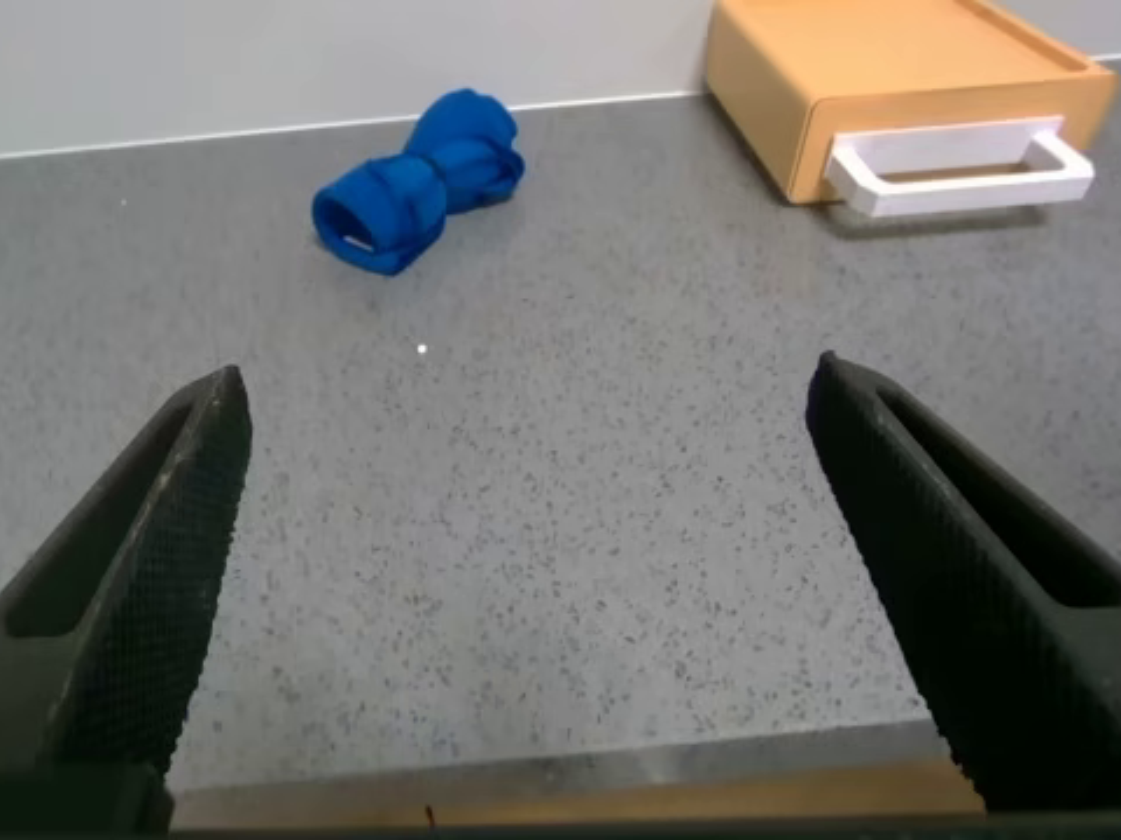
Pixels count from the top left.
Roughly how long would you say the white handle is in cm?
15.4
Looking at this photo, what's the depth of the white handle in cm?
49.0
